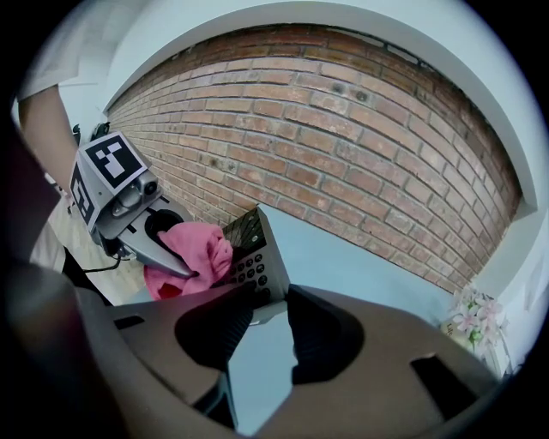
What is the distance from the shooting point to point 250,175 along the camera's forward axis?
0.46 meters

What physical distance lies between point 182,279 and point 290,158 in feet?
1.33

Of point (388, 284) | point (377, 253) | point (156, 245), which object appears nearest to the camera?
point (156, 245)

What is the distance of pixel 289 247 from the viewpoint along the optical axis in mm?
341

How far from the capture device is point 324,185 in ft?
1.25

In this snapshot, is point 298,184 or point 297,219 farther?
point 297,219

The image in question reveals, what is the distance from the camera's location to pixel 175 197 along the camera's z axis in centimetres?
69.3

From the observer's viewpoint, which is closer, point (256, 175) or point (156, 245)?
point (156, 245)

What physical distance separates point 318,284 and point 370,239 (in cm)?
27.6

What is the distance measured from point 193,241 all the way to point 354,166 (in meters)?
0.42

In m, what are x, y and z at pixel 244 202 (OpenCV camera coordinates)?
(-0.119, -0.064, 0.515)

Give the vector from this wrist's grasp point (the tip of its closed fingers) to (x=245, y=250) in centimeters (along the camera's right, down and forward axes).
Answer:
(-2.7, -1.4, 4.4)

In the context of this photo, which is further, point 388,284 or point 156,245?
point 388,284

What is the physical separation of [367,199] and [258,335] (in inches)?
18.11

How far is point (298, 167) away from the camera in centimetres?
39.1

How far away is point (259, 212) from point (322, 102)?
0.38m

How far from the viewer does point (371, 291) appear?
10.12 inches

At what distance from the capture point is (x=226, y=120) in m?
0.40

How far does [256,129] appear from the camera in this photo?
385mm

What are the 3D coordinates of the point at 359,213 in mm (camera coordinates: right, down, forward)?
(275, -15, 372)

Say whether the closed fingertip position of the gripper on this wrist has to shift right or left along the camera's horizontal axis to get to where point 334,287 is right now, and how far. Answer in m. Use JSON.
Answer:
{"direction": "right", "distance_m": 0.140}

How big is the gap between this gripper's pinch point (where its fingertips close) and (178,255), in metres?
0.10

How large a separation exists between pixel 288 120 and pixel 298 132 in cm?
5.0

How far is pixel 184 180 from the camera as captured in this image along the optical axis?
0.60m

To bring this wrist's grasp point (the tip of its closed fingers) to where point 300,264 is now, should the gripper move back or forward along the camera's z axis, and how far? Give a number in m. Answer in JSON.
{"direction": "forward", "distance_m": 0.194}

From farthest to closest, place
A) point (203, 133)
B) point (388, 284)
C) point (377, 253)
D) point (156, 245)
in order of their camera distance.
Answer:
point (203, 133), point (377, 253), point (388, 284), point (156, 245)

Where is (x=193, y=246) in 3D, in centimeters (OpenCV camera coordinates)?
(-8.5, 3.0, 12.3)
